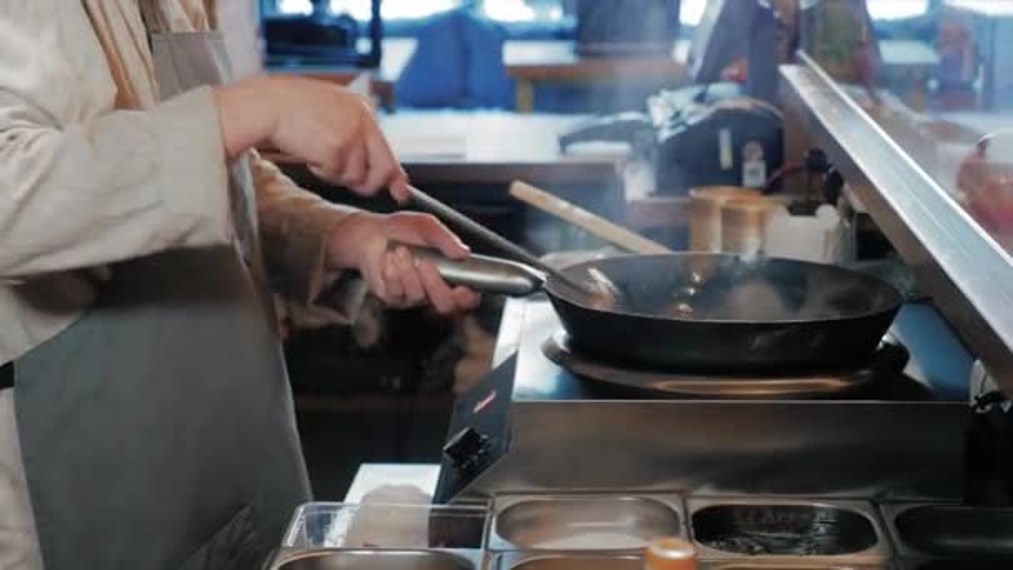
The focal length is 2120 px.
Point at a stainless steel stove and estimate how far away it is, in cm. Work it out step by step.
Location: (700, 432)
Edge pixels: (455, 422), (960, 442)
Apparent span = √((960 − 455)² + (442 − 422)²) = 505 px
Actual span ≈ 40.9 cm
Depth = focal length × actual span ÷ apparent span = 2120 × 40.9 ÷ 505 = 171.7 cm
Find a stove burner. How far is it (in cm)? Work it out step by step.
Location: (728, 384)
Edge pixels: (542, 350), (898, 374)
Apparent span = √((898 − 542)² + (374 − 350)²) = 357 px
Actual span ≈ 29.4 cm
Depth = focal length × actual span ÷ apparent span = 2120 × 29.4 ÷ 357 = 174.6 cm
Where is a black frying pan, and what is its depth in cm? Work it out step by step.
Location: (695, 305)
Edge pixels: (419, 252), (885, 332)
Apparent span = √((885 − 419)² + (332 − 252)²) = 473 px
Actual span ≈ 40.8 cm
Depth = focal length × actual span ÷ apparent span = 2120 × 40.8 ÷ 473 = 182.9 cm
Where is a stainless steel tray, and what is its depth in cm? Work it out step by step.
Location: (583, 522)
Edge pixels: (490, 527), (683, 517)
Apparent span = √((683 − 490)² + (527 − 517)²) = 193 px
Actual span ≈ 15.5 cm
Depth = focal length × actual span ÷ apparent span = 2120 × 15.5 ÷ 193 = 170.3 cm
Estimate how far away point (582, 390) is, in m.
1.755
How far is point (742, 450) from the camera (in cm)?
170.8
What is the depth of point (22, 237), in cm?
158.5
